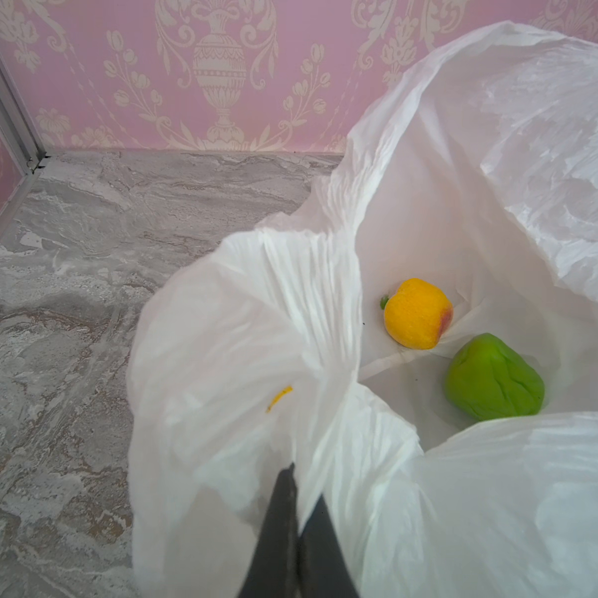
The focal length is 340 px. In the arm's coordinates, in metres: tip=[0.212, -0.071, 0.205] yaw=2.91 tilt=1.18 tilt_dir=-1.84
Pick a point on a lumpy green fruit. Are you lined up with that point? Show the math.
Lumpy green fruit: at (495, 382)
Where the gripper would land if lowered vertically: (268, 560)
Offset right in the image ≈ 0.179 m
Offset up in the image ≈ 0.105 m
Image right, in the arm's axes = (cos(yaw), sin(yaw)) = (cos(2.91), sin(2.91)) = (-0.973, 0.230)
Image up, in the arm's axes = (-sin(yaw), cos(yaw)) = (-0.230, -0.973)
Move = offset right · image right + offset up · image up = 0.179 · (-0.973, 0.230) + 0.105 · (-0.230, -0.973) = (-0.198, -0.061) m
Goal = tip + move = (0.212, -0.071) + (-0.198, -0.061) = (0.014, -0.132) m
Length of the move = √((-0.198)² + (-0.061)²) = 0.207 m
Lined up (within 0.02 m)? 0.207 ≥ 0.02, so no
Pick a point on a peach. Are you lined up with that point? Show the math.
Peach: at (418, 314)
Where the gripper would land if lowered vertically: (268, 560)
Offset right in the image ≈ 0.138 m
Offset up in the image ≈ 0.179 m
Image right, in the arm's axes = (cos(yaw), sin(yaw)) = (cos(2.91), sin(2.91)) = (-0.973, 0.230)
Image up, in the arm's axes = (-sin(yaw), cos(yaw)) = (-0.230, -0.973)
Move = offset right · image right + offset up · image up = 0.138 · (-0.973, 0.230) + 0.179 · (-0.230, -0.973) = (-0.175, -0.142) m
Goal = tip + move = (0.212, -0.071) + (-0.175, -0.142) = (0.037, -0.213) m
Length of the move = √((-0.175)² + (-0.142)²) = 0.225 m
Lined up (within 0.02 m)? 0.225 ≥ 0.02, so no
